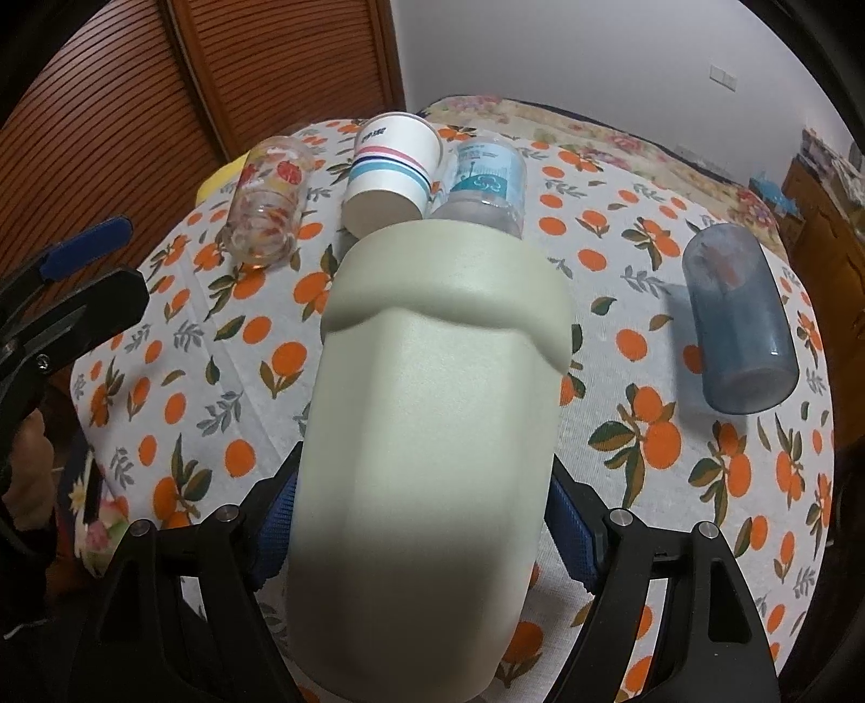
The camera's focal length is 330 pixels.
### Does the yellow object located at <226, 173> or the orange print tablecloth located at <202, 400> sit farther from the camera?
yellow object

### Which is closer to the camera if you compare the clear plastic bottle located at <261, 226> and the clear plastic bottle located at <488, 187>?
clear plastic bottle located at <488, 187>

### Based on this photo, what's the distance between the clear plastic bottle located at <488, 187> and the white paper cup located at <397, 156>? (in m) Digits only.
0.067

